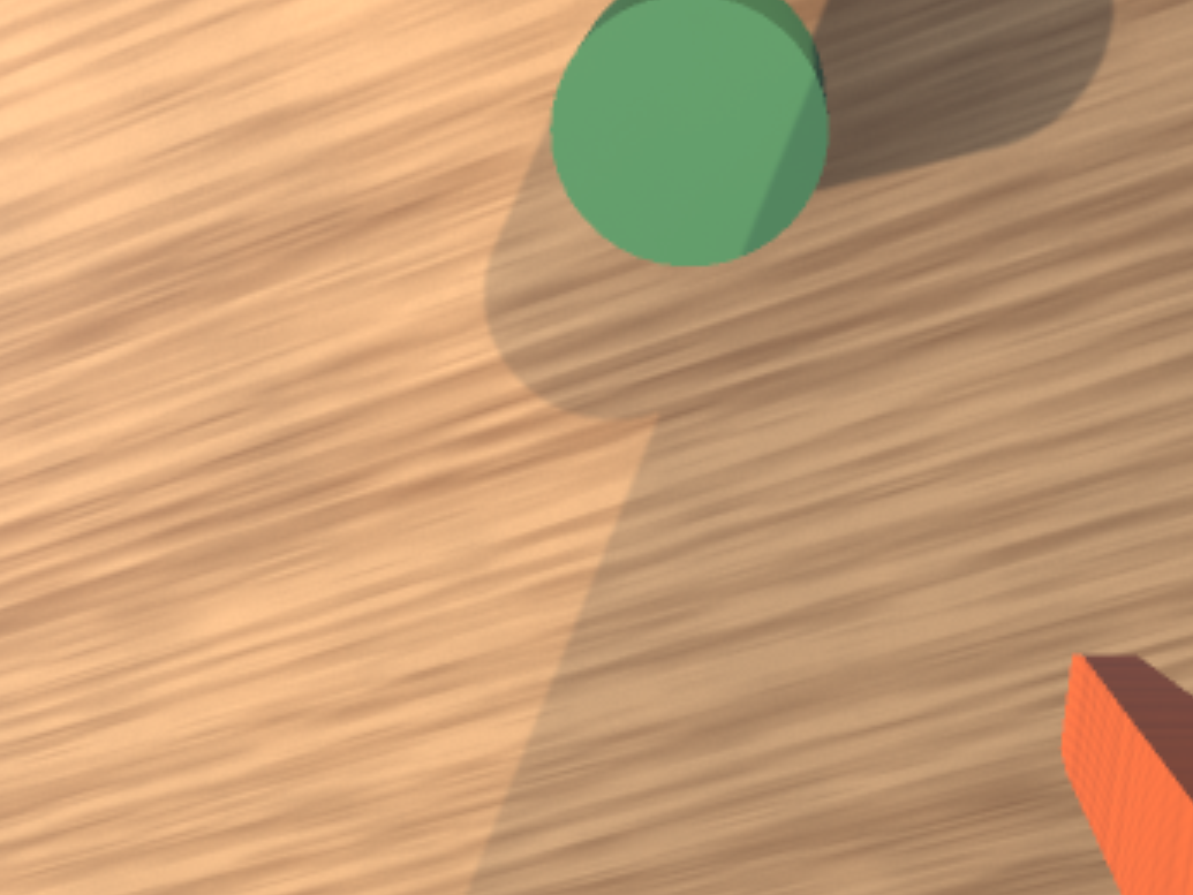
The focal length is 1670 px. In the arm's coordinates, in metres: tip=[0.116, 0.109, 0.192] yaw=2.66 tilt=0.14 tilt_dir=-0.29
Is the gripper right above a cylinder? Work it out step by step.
Cylinder: pixel (693, 119)
Spot straight below the gripper: (675, 147)
Gap right in the image ~ 0.003 m
Gap up in the image ~ 0.005 m
Image right, in the arm's axes = (cos(yaw), sin(yaw)) = (cos(2.66), sin(2.66)) = (-0.886, 0.463)
Image up, in the arm's axes = (-sin(yaw), cos(yaw)) = (-0.463, -0.886)
Move = gap right * image right + gap up * image up = 0.003 * (-0.886, 0.463) + 0.005 * (-0.463, -0.886) = (-0.005, -0.003) m
New position = tip + move = (0.116, 0.109) + (-0.005, -0.003) = (0.111, 0.106) m
Length of the move = sqrt((-0.005)**2 + (-0.003)**2) = 0.006 m
Lined up (within 0.02 m)? 0.006 < 0.02, so yes
